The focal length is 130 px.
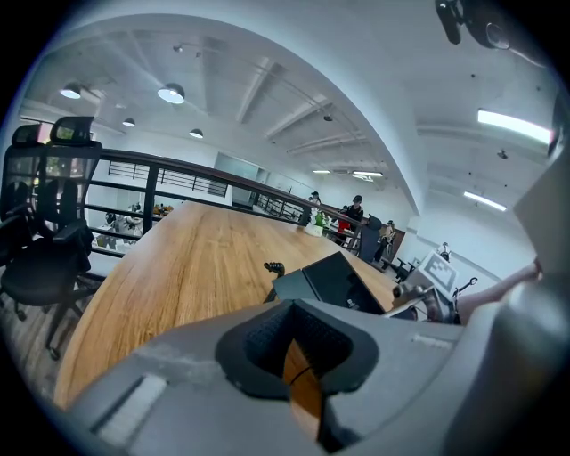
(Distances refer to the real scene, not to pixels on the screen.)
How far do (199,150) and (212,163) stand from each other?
732 millimetres

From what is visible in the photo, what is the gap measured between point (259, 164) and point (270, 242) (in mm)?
5633

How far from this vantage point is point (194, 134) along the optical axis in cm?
358.4

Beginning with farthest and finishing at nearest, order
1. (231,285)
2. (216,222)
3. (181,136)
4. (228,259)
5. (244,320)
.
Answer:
1. (181,136)
2. (216,222)
3. (228,259)
4. (231,285)
5. (244,320)

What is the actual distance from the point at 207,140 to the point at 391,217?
7.16 metres

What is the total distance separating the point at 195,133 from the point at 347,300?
19.533ft

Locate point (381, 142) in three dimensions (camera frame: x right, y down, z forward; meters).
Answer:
(1.199, -1.136, 1.327)

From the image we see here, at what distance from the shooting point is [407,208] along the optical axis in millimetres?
3585

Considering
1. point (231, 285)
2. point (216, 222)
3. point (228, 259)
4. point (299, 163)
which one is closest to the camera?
point (231, 285)

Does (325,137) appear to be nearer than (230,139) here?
Yes

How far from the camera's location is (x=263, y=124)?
13.802 ft

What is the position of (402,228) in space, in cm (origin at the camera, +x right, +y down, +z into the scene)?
(377.6, -10.6, 366.1)

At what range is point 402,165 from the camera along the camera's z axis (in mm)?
1713

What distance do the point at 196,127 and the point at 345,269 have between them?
241.52 inches

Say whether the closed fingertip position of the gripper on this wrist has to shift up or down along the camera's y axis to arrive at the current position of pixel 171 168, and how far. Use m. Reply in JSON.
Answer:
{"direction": "up", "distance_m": 0.436}

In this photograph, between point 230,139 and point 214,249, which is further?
point 230,139

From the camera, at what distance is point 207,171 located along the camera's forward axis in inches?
28.21

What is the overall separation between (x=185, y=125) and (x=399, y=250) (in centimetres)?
856.1

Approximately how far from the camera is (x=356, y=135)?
2.83m

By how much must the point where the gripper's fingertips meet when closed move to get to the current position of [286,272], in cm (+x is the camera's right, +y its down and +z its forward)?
(-1.2, 6.3, 25.8)

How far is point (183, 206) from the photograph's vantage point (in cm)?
56.1

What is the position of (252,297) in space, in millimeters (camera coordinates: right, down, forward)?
(-68, 127, 238)

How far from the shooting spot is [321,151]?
4.56 meters

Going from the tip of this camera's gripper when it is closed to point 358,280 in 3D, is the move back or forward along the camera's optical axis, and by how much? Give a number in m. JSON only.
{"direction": "forward", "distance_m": 0.067}

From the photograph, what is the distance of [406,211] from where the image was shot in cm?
359.9

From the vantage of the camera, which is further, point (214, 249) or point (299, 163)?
point (299, 163)

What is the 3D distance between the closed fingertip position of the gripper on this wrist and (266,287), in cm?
19.4
